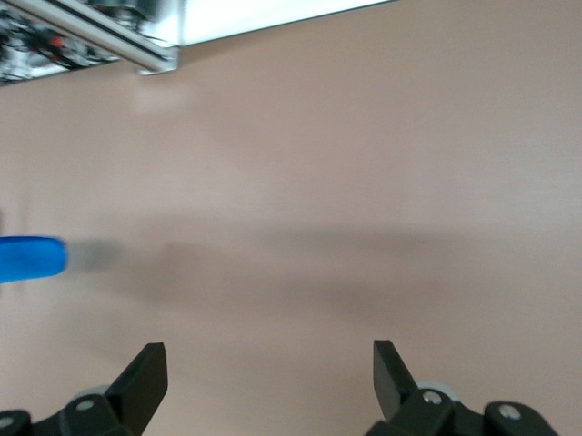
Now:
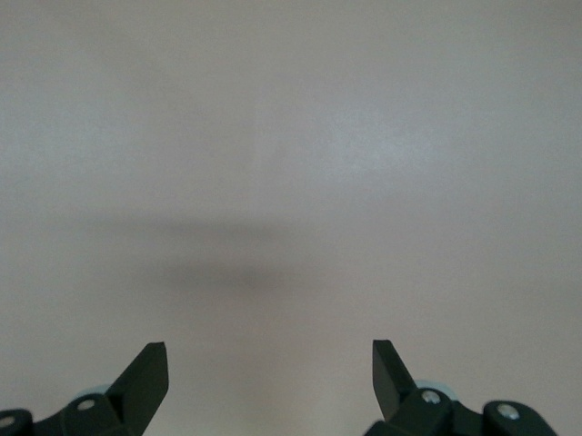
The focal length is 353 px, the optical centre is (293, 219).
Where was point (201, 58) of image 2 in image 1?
[339, 161]
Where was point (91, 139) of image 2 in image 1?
[228, 246]
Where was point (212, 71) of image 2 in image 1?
[351, 174]
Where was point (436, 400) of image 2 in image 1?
on the gripper
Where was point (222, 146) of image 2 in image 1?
[362, 261]
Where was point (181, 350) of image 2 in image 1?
out of view
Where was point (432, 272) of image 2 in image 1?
out of view
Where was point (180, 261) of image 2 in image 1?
[310, 390]
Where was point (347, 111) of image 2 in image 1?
[539, 221]
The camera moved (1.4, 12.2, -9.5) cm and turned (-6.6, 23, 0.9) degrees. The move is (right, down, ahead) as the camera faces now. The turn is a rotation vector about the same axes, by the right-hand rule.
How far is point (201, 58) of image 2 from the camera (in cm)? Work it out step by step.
In image 1: (339, 161)
Lens distortion: small
Without the rotation = (339, 161) rotated by (6.6, -23, -0.9) degrees = (192, 116)
Disparity in y = 116 − 58 = 58 px
Pixels from centre = 116 − 219 = -103 px
Depth = (focal length × move down − pixels from centre × move ahead) ÷ disparity = (353 × 12.2 − (-103) × (-9.5)) ÷ 58 = (4306.6 − 978.5) ÷ 58 = 3328.1 ÷ 58 = 57.4 cm
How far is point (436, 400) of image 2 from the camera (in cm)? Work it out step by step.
In image 1: it moves with the camera, so can't triangulate
Estimated depth ≈ 10.3 cm
